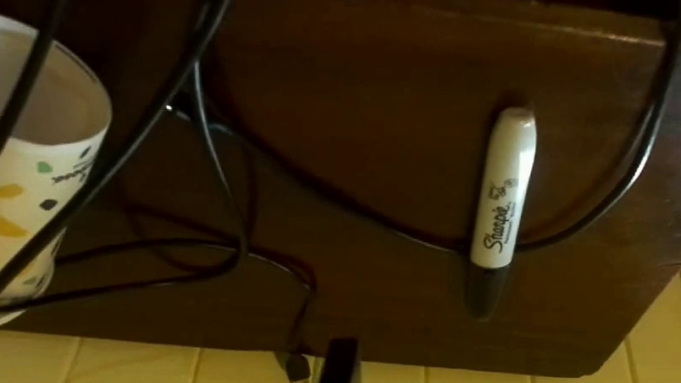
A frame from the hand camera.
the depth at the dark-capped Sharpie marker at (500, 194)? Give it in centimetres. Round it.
28 centimetres
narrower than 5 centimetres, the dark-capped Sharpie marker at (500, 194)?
Yes
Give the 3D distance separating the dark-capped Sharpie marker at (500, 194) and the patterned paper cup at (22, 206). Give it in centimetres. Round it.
19 centimetres
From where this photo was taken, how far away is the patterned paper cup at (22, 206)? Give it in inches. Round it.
9 inches
